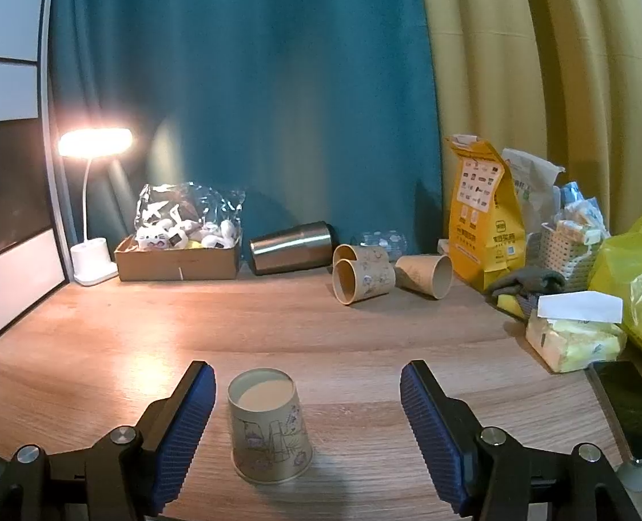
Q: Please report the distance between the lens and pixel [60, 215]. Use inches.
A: about 23.9 inches
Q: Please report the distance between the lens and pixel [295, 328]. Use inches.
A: about 19.3 inches
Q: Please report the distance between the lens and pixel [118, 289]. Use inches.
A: about 24.0 inches
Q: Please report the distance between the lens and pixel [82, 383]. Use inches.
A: about 13.6 inches
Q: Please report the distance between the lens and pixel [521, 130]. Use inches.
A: about 25.2 inches
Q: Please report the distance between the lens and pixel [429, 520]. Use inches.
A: about 8.1 inches
